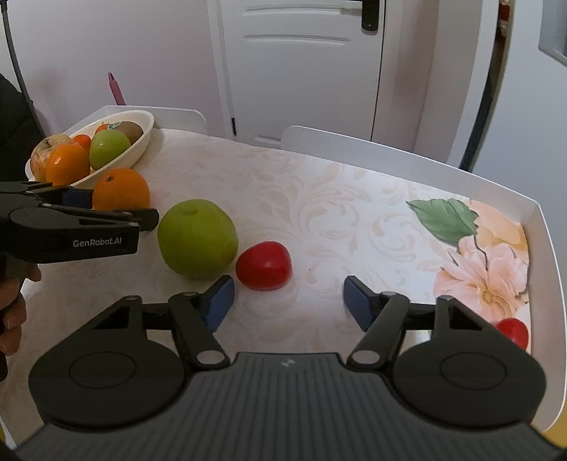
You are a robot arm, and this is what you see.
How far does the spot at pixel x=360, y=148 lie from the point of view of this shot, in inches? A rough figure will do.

Around 9 inches.

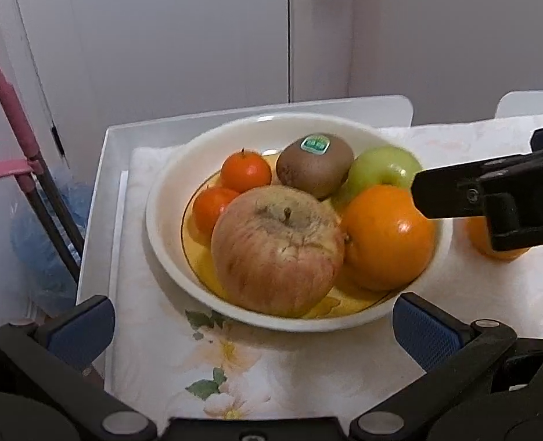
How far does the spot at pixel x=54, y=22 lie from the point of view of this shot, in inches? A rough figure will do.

Around 40 inches.

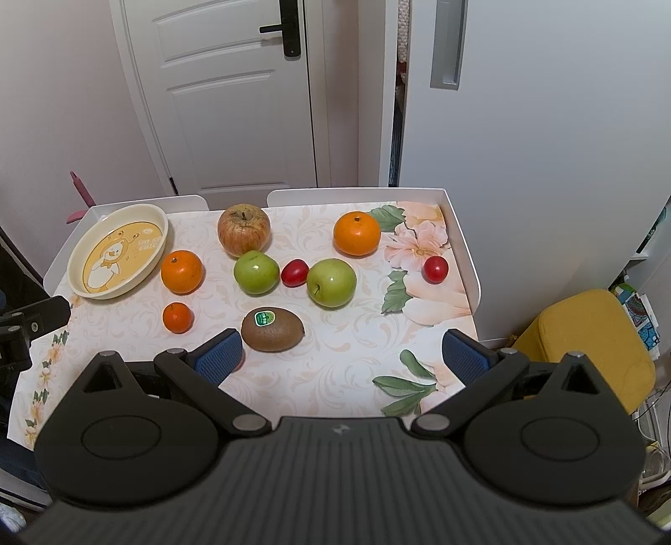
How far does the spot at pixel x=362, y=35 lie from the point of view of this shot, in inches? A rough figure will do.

Around 27 inches.

